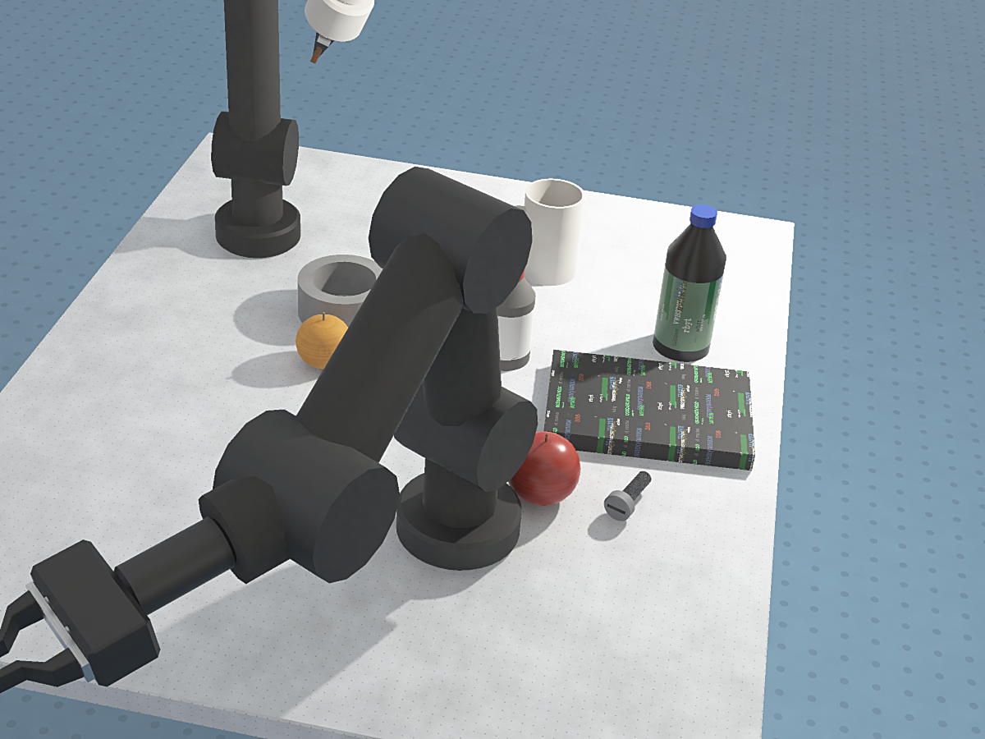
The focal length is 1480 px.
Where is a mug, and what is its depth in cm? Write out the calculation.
Location: (553, 230)
Edge pixels: (540, 284), (552, 179)
Size in the image = sqrt((552 - 540)^2 + (284 - 179)^2) = 106 px
Physical size: about 13.3 cm
Depth = focal length * physical size / size in the image = 1480 * 13.3 / 106 = 185.7 cm
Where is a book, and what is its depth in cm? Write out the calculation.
Location: (652, 409)
Edge pixels: (548, 398), (752, 421)
Size in the image = sqrt((752 - 548)^2 + (421 - 398)^2) = 205 px
Physical size: about 22.4 cm
Depth = focal length * physical size / size in the image = 1480 * 22.4 / 205 = 161.7 cm
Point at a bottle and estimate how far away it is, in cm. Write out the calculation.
Location: (690, 289)
Edge pixels: (679, 361), (705, 204)
Size in the image = sqrt((705 - 679)^2 + (361 - 204)^2) = 159 px
Physical size: about 19.1 cm
Depth = focal length * physical size / size in the image = 1480 * 19.1 / 159 = 177.8 cm
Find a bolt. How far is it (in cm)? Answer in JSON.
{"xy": [625, 498], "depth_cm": 148.8}
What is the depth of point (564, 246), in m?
1.825
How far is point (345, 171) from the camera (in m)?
2.061
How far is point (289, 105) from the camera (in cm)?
371.1
